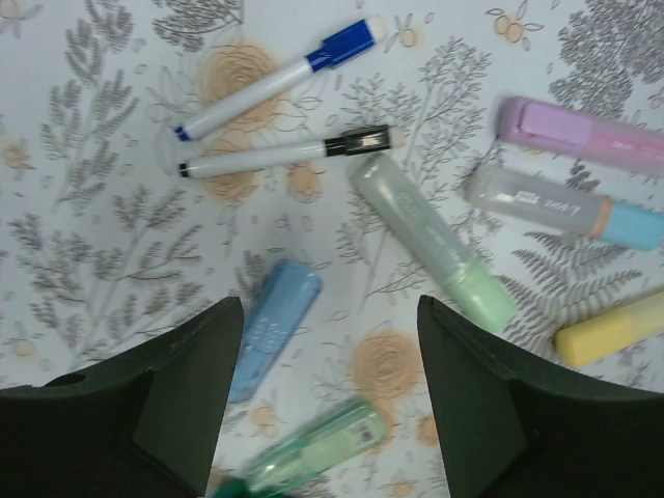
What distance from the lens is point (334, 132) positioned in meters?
0.21

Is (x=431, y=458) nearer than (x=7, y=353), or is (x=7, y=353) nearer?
(x=7, y=353)

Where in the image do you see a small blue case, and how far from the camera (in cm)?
[272,327], 21.0 cm

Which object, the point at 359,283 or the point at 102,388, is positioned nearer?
the point at 102,388

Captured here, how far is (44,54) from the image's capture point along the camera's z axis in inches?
7.20

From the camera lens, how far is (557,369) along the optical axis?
81 mm

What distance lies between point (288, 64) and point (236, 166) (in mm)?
56

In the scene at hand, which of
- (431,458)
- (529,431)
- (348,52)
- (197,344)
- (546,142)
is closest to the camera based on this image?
(529,431)

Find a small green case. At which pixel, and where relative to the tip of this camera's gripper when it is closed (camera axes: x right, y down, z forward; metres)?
[316,451], offset (-0.007, 0.093, 0.081)

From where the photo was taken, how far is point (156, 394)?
78 millimetres

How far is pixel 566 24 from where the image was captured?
0.713 ft

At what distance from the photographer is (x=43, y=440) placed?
0.167 feet

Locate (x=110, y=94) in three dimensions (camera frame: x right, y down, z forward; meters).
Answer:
(-0.105, -0.075, 0.190)

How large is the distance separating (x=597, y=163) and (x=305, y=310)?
0.19 meters

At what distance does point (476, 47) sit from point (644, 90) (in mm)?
107

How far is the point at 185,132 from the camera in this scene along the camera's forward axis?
0.19 meters

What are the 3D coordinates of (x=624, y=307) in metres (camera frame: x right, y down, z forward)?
(0.182, 0.034, 0.251)

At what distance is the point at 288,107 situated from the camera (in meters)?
0.20

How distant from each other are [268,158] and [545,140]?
145 mm
